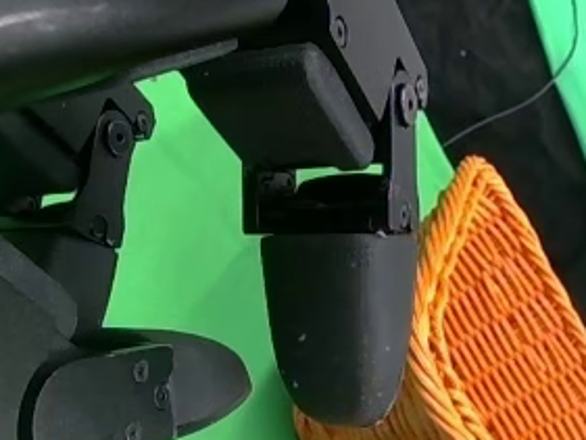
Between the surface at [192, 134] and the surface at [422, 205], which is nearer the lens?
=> the surface at [192, 134]
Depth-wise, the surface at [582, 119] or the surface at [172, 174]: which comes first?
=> the surface at [172, 174]
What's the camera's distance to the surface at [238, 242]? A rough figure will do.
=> ~364 mm
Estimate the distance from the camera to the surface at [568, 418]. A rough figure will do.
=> ~461 mm
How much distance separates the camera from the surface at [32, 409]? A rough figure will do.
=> ~94 mm
